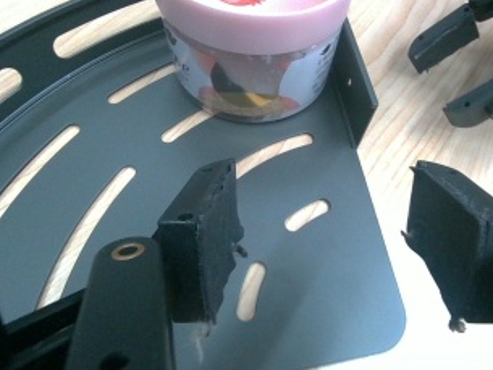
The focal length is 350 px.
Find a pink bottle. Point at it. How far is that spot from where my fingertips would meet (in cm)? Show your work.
Where the fingertips would meet: pixel (322, 199), depth ~ 11.4 cm
Pink bottle: pixel (252, 31), depth ~ 14.1 cm
Forward = object depth - fingertip depth = 14.1 - 11.4 = 2.7 cm
Right of the fingertips ~ -2.6 cm
Down from the fingertips ~ -6.6 cm
Straight-line distance = sqrt(forward**2 + right**2 + down**2) = sqrt(2.7**2 + (-2.6)**2 + (-6.6)**2) = 7.6 cm
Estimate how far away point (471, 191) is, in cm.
8.2
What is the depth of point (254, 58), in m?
0.154
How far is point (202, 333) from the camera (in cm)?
14.0
